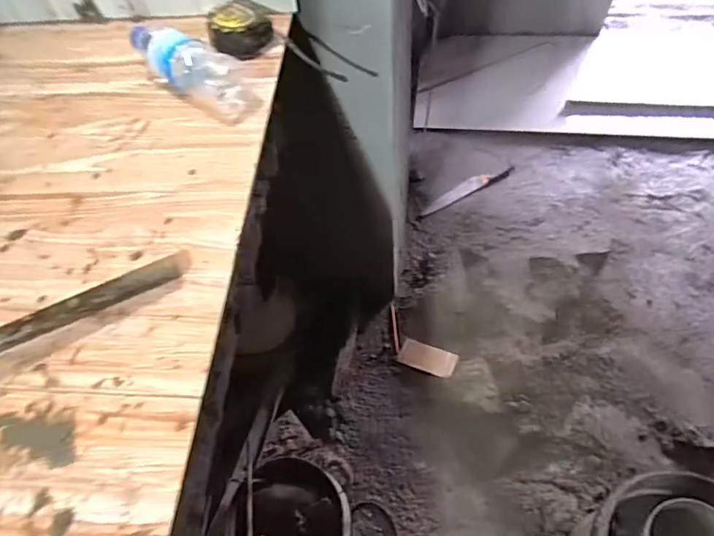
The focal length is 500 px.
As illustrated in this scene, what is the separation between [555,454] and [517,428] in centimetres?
13.3

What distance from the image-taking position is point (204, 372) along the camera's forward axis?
47.4cm

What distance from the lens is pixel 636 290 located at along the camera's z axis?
157.2 centimetres

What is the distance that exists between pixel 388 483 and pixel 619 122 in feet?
5.687

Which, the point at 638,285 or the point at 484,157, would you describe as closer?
the point at 638,285

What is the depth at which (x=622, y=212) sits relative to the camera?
1755 mm

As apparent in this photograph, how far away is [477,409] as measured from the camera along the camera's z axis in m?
1.420

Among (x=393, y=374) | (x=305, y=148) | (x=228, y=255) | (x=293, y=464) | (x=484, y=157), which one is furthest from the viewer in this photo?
(x=484, y=157)

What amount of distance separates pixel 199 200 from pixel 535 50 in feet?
6.664

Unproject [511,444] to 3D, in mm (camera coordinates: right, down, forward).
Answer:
(402, 459, 1313)

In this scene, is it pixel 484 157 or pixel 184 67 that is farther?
pixel 484 157

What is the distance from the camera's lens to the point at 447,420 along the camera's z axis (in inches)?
56.86

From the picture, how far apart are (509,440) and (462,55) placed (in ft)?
5.242

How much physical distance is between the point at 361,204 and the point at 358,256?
15.8 centimetres

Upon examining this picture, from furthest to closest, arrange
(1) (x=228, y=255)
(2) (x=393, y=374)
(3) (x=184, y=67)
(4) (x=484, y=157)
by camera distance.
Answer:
(4) (x=484, y=157)
(2) (x=393, y=374)
(3) (x=184, y=67)
(1) (x=228, y=255)

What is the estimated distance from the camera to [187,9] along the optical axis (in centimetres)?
81.2

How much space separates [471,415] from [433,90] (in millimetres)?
1428

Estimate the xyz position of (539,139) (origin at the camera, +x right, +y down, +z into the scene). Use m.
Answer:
(0.695, -0.489, 1.923)

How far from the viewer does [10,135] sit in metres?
0.694

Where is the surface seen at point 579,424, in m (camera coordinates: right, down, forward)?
(0.597, 0.421, 1.355)

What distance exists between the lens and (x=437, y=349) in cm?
145.3

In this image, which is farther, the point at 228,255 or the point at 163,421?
the point at 228,255

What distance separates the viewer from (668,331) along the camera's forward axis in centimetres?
149.5
